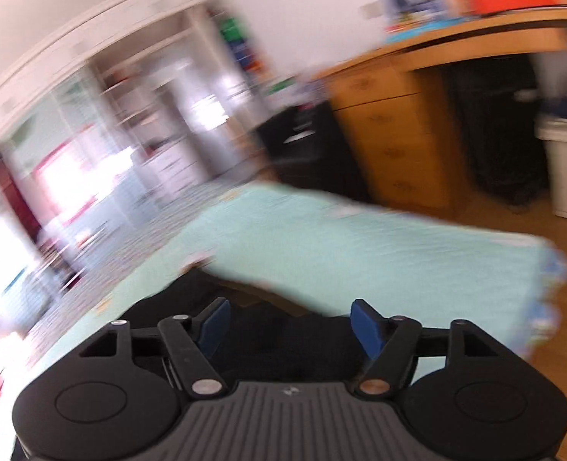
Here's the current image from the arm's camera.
pixel x=421, y=288 distance from lens: 0.23 m.
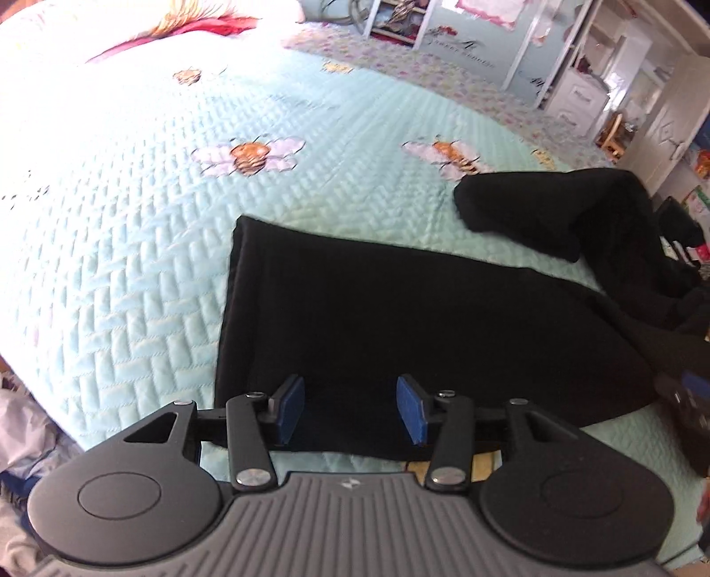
pixel x=238, y=131 distance from lens: 0.37 m.
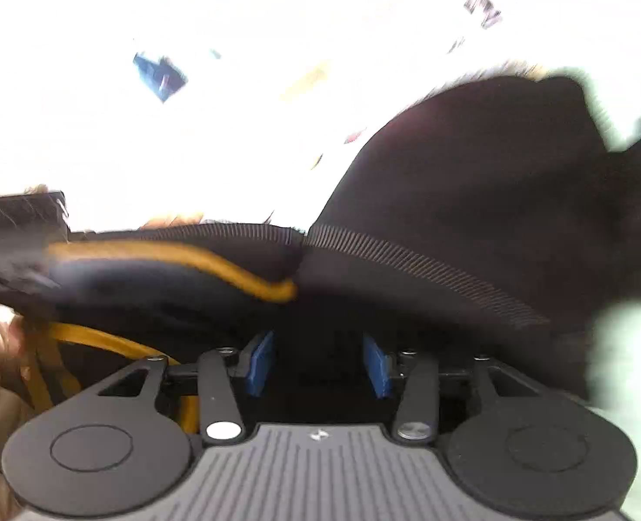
pixel x=119, y=53 distance from lens: 1.50 m.
